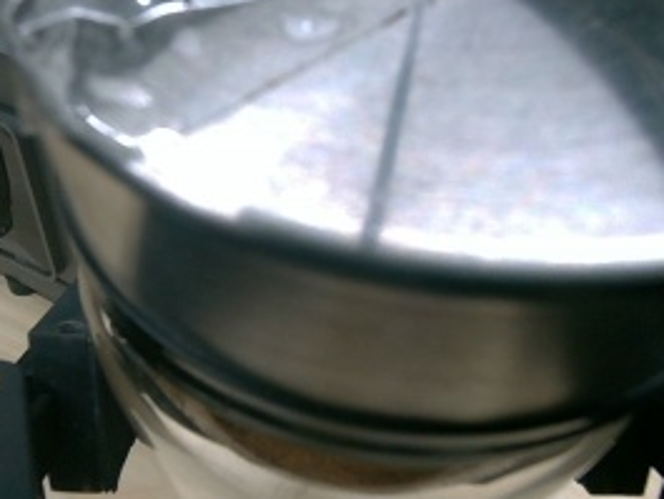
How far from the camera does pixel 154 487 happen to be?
20.2 centimetres

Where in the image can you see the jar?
(399, 186)

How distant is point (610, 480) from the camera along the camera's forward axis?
8.2 cm

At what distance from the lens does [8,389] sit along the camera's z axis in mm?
57

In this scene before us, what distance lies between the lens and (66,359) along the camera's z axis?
6.8cm

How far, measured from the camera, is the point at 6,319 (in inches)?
9.44

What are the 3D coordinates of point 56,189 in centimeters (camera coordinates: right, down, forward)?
(-9.5, -2.1, 17.8)

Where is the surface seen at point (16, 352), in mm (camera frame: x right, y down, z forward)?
(-140, 46, 230)

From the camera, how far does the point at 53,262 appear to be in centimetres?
19.7

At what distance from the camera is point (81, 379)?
2.67 inches

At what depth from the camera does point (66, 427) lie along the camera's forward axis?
67 mm
